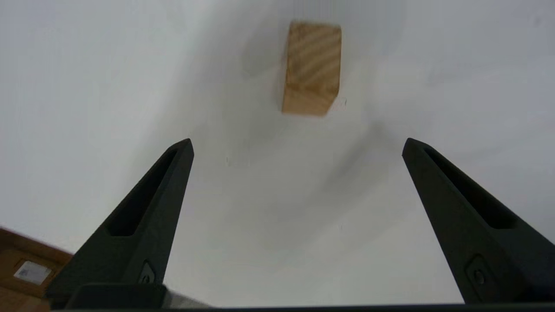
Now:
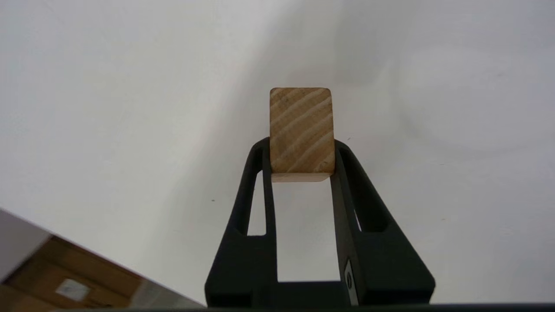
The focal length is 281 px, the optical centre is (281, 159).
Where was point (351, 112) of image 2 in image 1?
[359, 59]
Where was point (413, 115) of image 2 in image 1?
[434, 64]
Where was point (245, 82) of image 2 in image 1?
[221, 11]
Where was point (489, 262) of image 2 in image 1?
hidden
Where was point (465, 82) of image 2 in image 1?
[505, 22]
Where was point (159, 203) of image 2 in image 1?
[112, 175]
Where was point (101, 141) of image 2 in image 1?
[23, 91]
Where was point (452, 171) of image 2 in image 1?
[469, 137]
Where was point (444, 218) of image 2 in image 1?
hidden
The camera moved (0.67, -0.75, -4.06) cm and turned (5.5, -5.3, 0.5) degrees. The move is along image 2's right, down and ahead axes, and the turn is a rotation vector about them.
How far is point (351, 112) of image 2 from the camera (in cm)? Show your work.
Same point in image 1: (359, 59)
Lens distortion: small
Without the rotation = (359, 59) rotated by (-5.5, 5.3, -0.5) degrees = (384, 85)
Shift in x = 384 - 351 = 33 px
Pixels from centre = 384 - 281 = 103 px
Depth = (focal length * move right - pixels from centre * move ahead) / shift = (281 * 0.67 - 103 * (-4.06)) / 33 = (188.27 - (-418.18)) / 33 = 606.45 / 33 = 18.4 cm
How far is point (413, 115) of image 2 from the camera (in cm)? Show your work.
Same point in image 1: (434, 64)
Lens distortion: small
Without the rotation = (434, 64) rotated by (-5.5, 5.3, -0.5) degrees = (464, 87)
Shift in x = 464 - 413 = 51 px
Pixels from centre = 464 - 281 = 183 px
Depth = (focal length * move right - pixels from centre * move ahead) / shift = (281 * 0.67 - 183 * (-4.06)) / 51 = (188.27 - (-742.98)) / 51 = 931.25 / 51 = 18.3 cm
